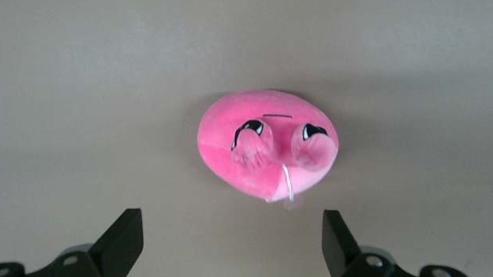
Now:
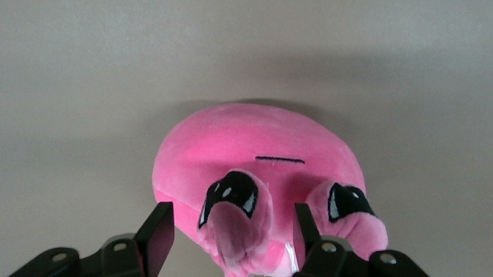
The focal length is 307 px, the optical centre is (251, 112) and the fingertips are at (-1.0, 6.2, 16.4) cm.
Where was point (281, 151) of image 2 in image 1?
[278, 111]
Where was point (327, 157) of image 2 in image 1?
[307, 115]
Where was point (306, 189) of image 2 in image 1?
[292, 130]
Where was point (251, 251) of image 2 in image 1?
[260, 150]
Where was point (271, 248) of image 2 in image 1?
[274, 168]
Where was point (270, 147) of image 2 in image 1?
[271, 109]
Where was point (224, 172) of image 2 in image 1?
[244, 121]
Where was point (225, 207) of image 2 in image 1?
[246, 131]
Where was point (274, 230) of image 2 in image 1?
[275, 155]
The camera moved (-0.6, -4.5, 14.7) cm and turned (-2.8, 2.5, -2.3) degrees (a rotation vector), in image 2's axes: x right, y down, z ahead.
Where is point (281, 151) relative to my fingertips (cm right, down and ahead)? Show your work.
Match in image 1: (278, 111)
Lens distortion: small
Corrected for the turn = (278, 111) rotated by (2.8, -2.5, 2.3) degrees = (265, 97)
Shift in y = 97 − 151 = -54 px
Pixels from centre = 97 − 112 = -15 px
Depth = (focal length × move down − pixels from centre × move ahead) ÷ shift = (307 × (-4.5) − (-15) × 14.7) ÷ (-54) = (-1381.5 − (-220.5)) ÷ (-54) = -1161 ÷ (-54) = 21.5 cm
Right of the camera = (x − centre x) × depth ÷ focal length = (281 − 251) × 21.5 ÷ 307 = 2.1 cm
Down from the camera = (y − centre y) × depth ÷ focal length = (151 − 112) × 21.5 ÷ 307 = 2.7 cm
Offset = (right, down, depth) − fingertips = (2.1, 2.7, 21.5) − (-1.0, 6.2, 16.4) = (3.1, -3.5, 5.1) cm
Would the fingertips close on that exact spot? no
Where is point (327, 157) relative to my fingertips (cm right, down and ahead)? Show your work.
Match in image 1: (307, 115)
Lens distortion: small
Corrected for the turn = (307, 115) rotated by (2.8, -2.5, 2.3) degrees = (293, 102)
Shift in y = 102 − 157 = -55 px
Pixels from centre = 102 − 112 = -10 px
Depth = (focal length × move down − pixels from centre × move ahead) ÷ shift = (307 × (-4.5) − (-10) × 14.7) ÷ (-55) = (-1381.5 − (-147)) ÷ (-55) = -1234.5 ÷ (-55) = 22.4 cm
Right of the camera = (x − centre x) × depth ÷ focal length = (327 − 251) × 22.4 ÷ 307 = 5.5 cm
Down from the camera = (y − centre y) × depth ÷ focal length = (157 − 112) × 22.4 ÷ 307 = 3.3 cm
Offset = (right, down, depth) − fingertips = (5.5, 3.3, 22.4) − (-1.0, 6.2, 16.4) = (6.5, -2.9, 6.0) cm
Would the fingertips close on that exact spot? no
